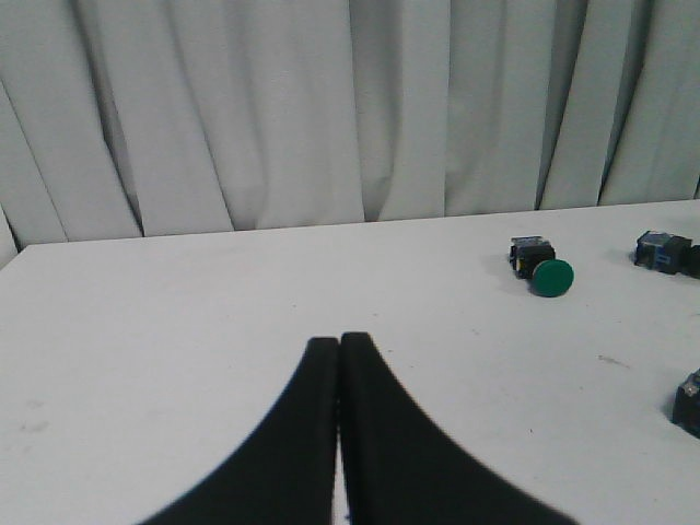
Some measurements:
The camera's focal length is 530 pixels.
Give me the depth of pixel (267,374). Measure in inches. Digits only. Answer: 17.2
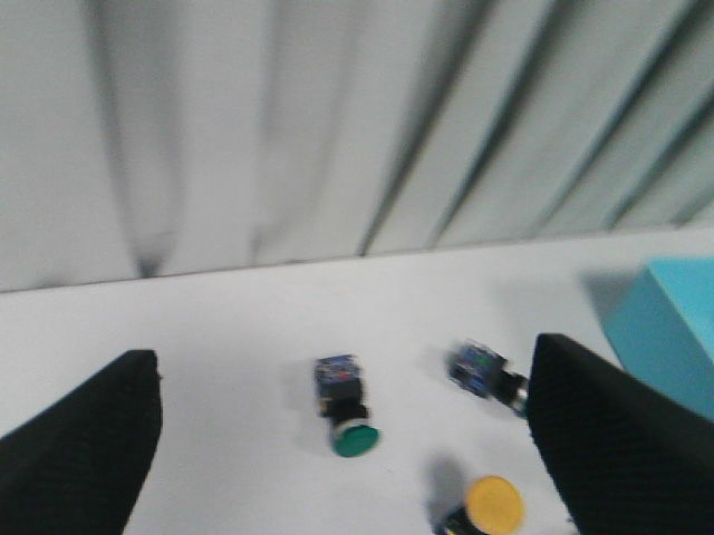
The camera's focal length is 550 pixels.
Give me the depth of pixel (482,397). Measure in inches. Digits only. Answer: 19.3
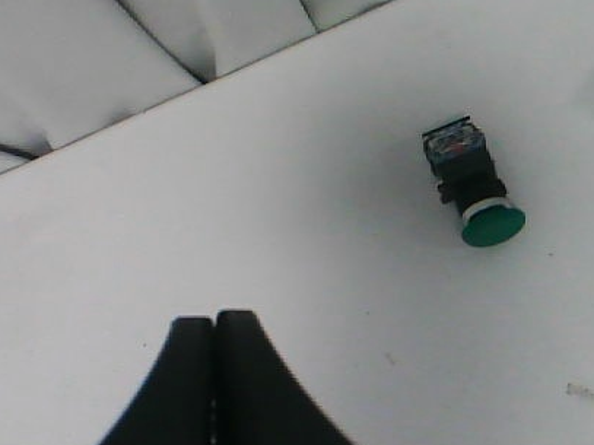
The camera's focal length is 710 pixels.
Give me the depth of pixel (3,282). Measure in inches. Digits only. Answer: 22.2
